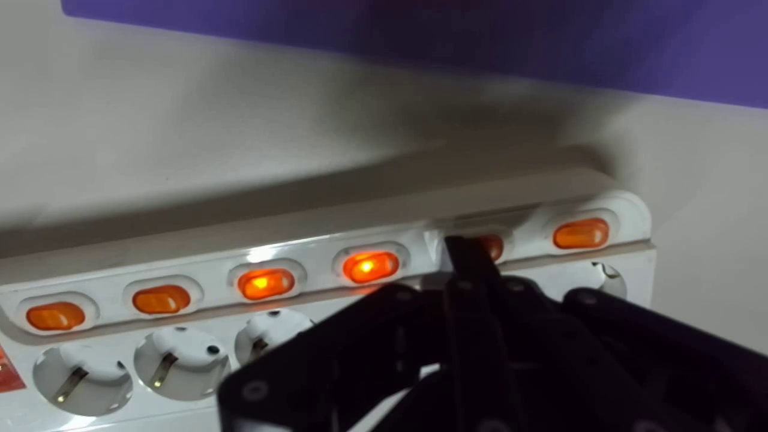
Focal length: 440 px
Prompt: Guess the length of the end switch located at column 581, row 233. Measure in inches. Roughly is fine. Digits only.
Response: 1

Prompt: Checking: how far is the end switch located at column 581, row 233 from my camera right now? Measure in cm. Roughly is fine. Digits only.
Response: 17

